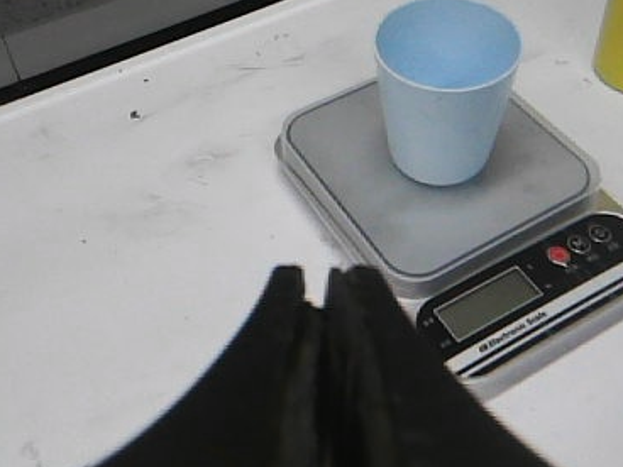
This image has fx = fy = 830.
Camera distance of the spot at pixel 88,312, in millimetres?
The camera is 469 mm from the spot at pixel 88,312.
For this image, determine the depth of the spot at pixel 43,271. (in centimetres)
48.8 cm from the camera.
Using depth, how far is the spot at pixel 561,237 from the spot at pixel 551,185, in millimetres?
29 mm
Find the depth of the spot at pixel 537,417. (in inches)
Roughly 16.2 in.
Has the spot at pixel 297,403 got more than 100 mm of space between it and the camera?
No
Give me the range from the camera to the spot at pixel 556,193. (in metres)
I'd say 0.454 m.
